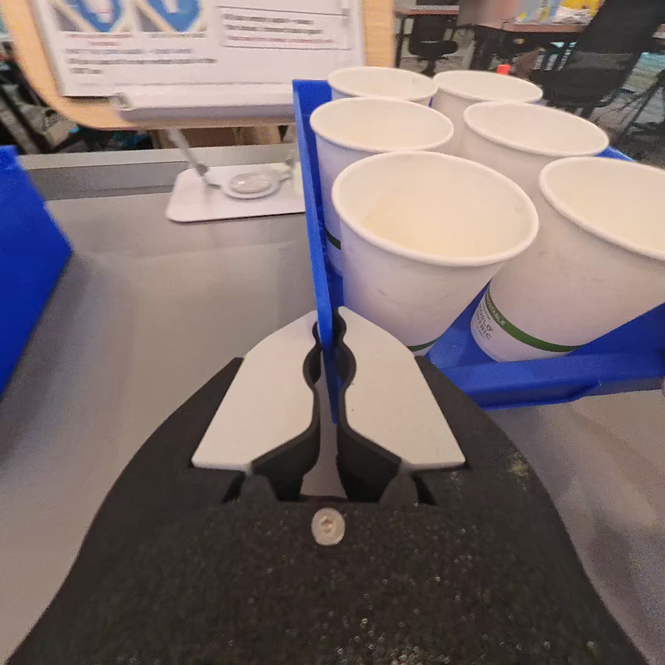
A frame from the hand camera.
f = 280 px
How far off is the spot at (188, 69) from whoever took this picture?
~259 mm.
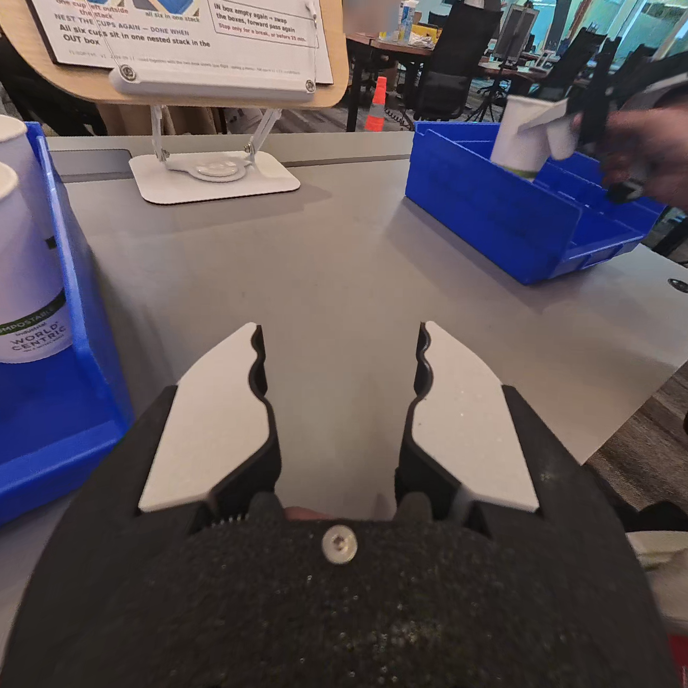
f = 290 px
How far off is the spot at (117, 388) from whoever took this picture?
~152 mm.
